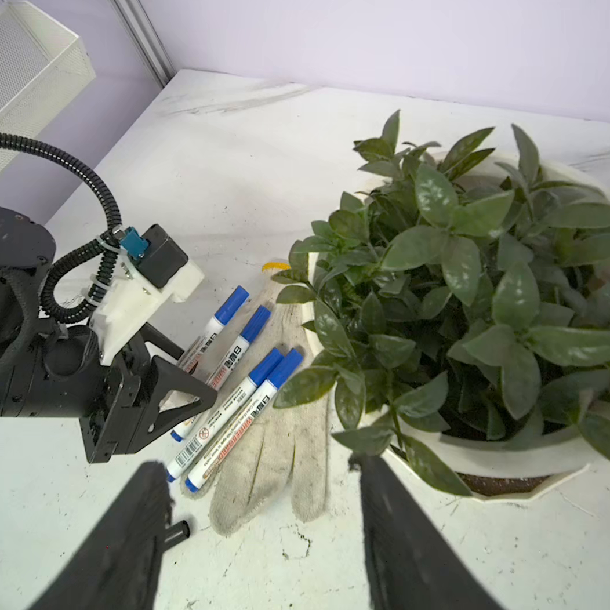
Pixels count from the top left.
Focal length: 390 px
If the arm must stay on the far side of the green plant @ column 520, row 380 from the loose black pen cap @ column 180, row 533, which side of the green plant @ column 520, row 380 should it be on, left or right?
right
To push the green plant @ column 520, row 380 away from the loose black pen cap @ column 180, row 533, should I put my hand on the left or right side of the green plant @ column 520, row 380, as seen from the camera?
left
Cutting a taut straight cable from the camera to each object, which object, the loose black pen cap @ column 180, row 533 or the green plant @ column 520, row 380, gets the longer cable?
the loose black pen cap
In a NumPy image array indexed as img[row, col] with row 0 at the top, is the row index of the green plant @ column 520, row 380 larger than that of the loose black pen cap @ column 180, row 533?
no
